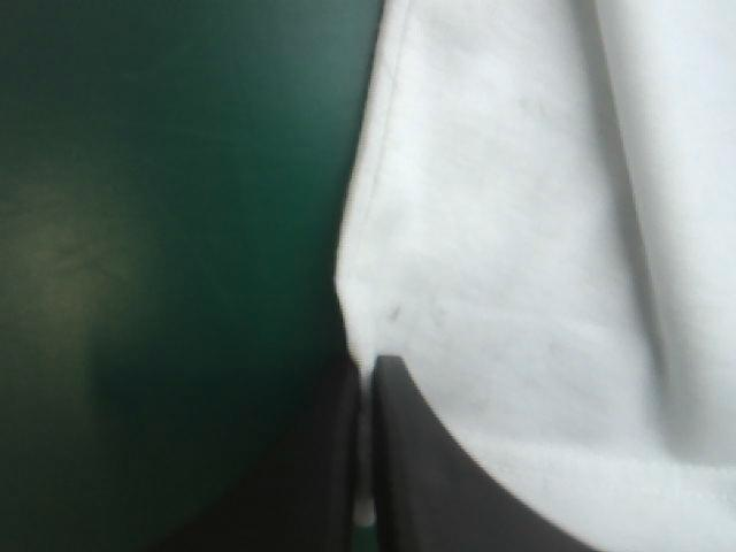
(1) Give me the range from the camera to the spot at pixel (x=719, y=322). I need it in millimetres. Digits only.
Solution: 124
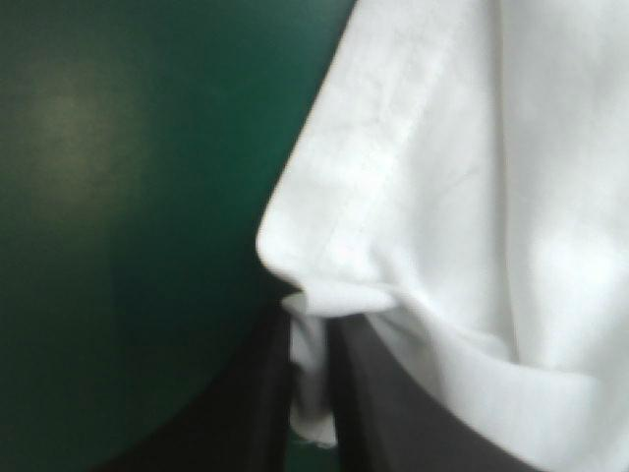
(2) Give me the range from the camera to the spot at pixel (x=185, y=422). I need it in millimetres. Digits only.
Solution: 70
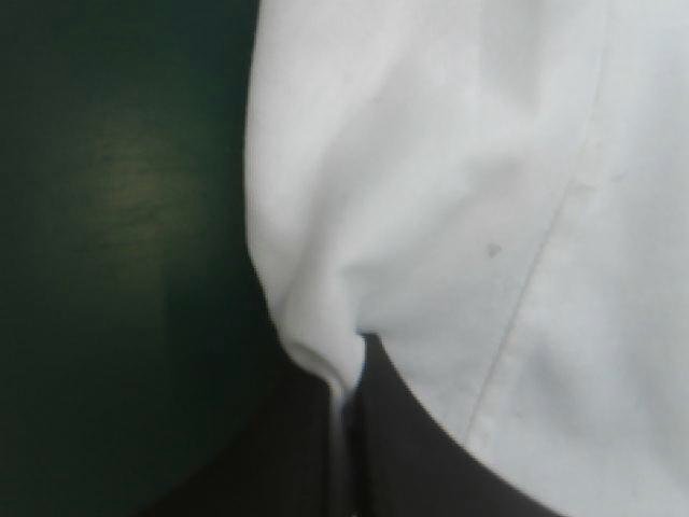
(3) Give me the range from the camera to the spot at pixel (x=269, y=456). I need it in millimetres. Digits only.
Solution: 72
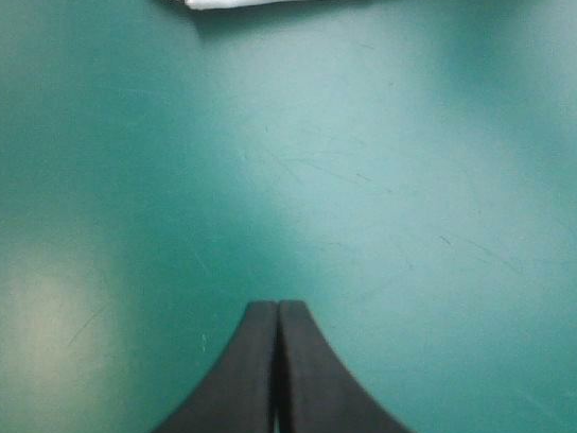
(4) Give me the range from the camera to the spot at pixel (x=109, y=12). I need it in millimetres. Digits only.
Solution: 292
